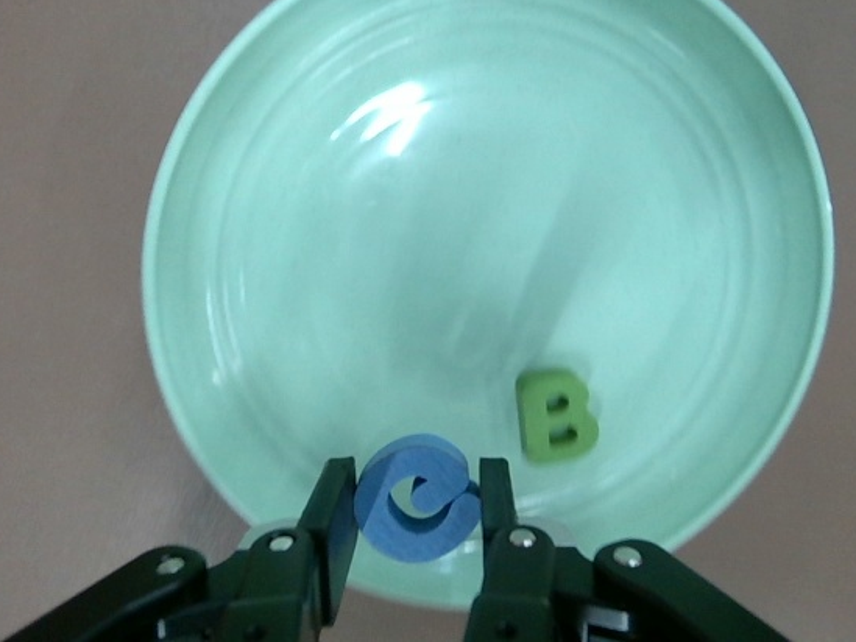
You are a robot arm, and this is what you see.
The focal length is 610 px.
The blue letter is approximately 2.9 cm in width.
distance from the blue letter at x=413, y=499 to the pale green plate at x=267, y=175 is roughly 10.0 cm
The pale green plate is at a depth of 17.6 cm.
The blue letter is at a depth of 15.1 cm.
